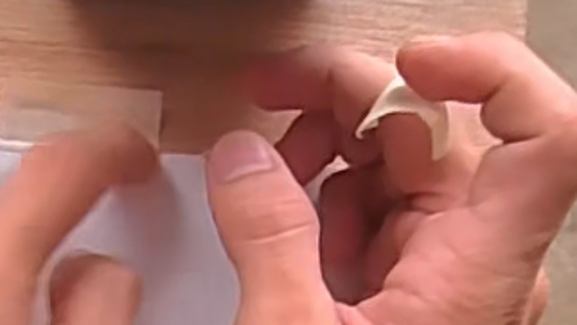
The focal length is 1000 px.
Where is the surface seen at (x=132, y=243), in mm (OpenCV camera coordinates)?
(-40, 21, 257)

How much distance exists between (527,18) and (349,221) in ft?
0.257

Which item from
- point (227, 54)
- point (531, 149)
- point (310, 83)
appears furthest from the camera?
point (227, 54)

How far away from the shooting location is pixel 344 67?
0.239 m

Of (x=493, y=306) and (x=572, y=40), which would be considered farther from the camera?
(x=572, y=40)

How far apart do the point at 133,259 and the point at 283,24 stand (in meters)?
0.074

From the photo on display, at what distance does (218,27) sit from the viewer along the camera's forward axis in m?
0.267

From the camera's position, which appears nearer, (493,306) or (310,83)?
(493,306)

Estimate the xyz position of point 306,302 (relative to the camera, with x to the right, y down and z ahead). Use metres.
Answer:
(0.004, 0.029, 0.206)

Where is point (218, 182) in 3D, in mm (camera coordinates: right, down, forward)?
(-16, 4, 224)

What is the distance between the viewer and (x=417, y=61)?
213 millimetres

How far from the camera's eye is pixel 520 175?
0.668 feet

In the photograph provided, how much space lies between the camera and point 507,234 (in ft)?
0.669

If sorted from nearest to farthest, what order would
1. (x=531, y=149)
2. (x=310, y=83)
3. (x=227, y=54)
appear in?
(x=531, y=149)
(x=310, y=83)
(x=227, y=54)

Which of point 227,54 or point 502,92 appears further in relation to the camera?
point 227,54

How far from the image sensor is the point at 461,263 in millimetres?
205

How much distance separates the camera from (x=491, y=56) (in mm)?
207

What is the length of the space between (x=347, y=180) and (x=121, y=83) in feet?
0.209

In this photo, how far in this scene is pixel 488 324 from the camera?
0.675 ft

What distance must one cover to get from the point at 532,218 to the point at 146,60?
10.9 cm

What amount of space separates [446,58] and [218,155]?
0.182ft

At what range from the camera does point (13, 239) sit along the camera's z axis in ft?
0.653

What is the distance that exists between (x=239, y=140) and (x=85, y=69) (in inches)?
2.00
